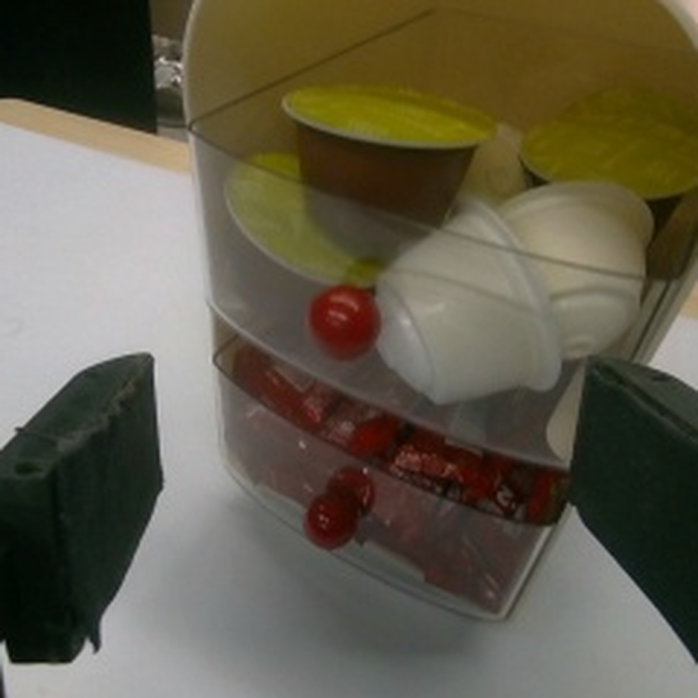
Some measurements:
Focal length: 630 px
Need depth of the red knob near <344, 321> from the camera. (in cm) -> 14.1 cm.
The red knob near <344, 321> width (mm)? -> 16 mm.
